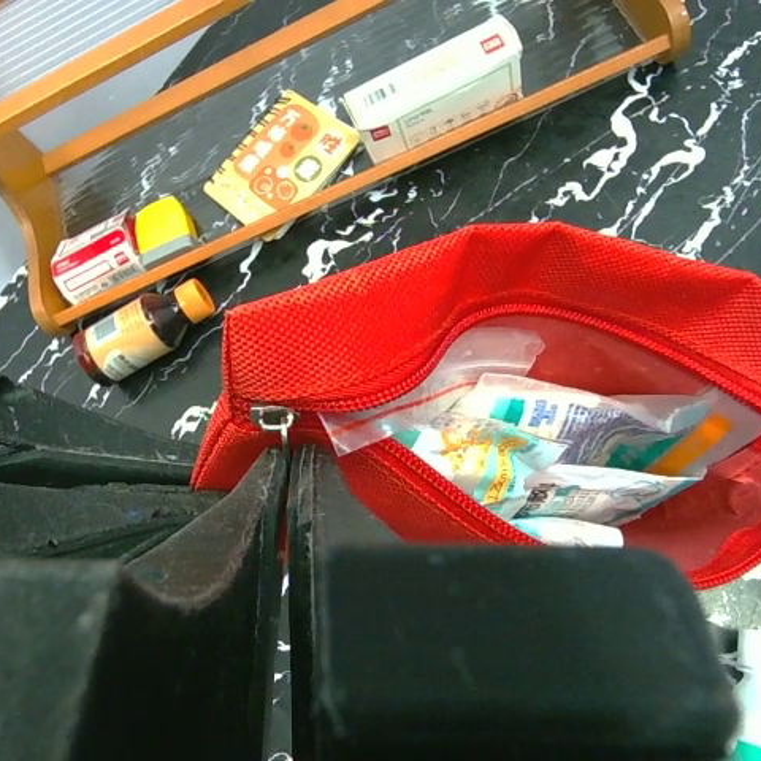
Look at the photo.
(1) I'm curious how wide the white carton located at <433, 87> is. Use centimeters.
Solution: About 5.0 centimeters.
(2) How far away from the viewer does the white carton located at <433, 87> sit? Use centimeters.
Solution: About 39.6 centimeters.
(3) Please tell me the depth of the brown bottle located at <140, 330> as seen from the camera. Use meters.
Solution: About 0.430 meters.
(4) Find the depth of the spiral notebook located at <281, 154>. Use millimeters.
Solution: About 472 millimeters.
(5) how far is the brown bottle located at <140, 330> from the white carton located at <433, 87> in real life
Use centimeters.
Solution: About 25.1 centimeters.
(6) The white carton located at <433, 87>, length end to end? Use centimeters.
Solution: About 11.0 centimeters.
